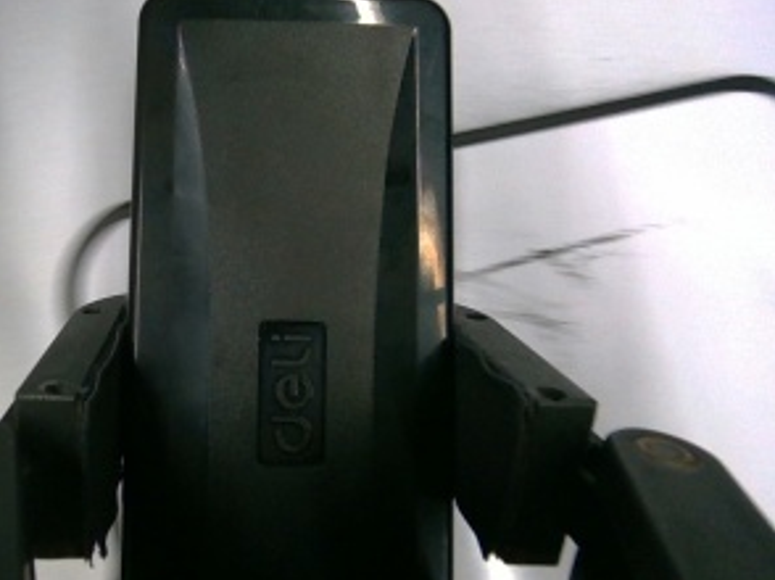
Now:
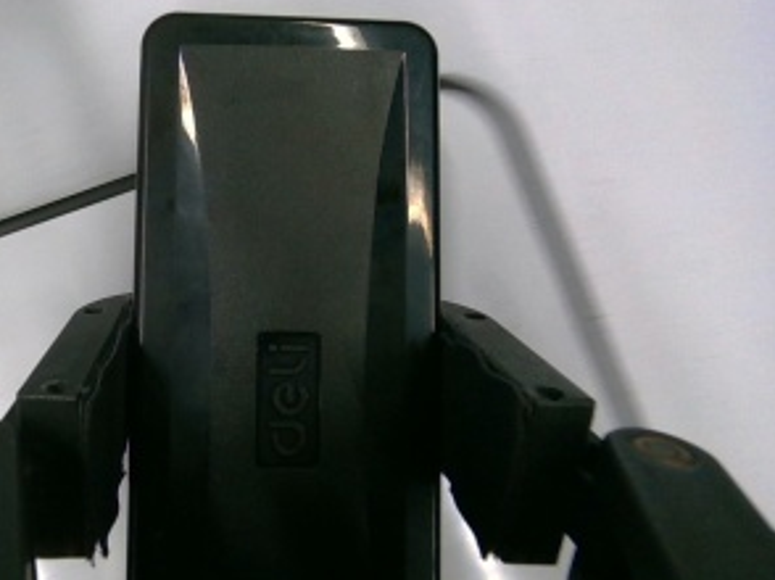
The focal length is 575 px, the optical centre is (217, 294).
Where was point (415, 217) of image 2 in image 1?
moved
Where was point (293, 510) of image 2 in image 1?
moved
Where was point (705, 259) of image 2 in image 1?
out of view
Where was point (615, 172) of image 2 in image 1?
out of view
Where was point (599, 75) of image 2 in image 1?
out of view
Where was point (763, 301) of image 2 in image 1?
out of view
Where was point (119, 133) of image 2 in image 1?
hidden
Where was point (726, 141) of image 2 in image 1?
out of view
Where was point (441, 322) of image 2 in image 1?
on the gripper
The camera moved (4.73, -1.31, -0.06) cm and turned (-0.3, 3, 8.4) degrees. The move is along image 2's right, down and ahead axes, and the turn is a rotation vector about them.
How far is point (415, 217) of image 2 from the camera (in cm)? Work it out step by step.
In image 1: it moved, so can't triangulate
Depth ≈ 8.1 cm
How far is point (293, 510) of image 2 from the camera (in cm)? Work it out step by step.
In image 1: it moved, so can't triangulate
Depth ≈ 7.6 cm
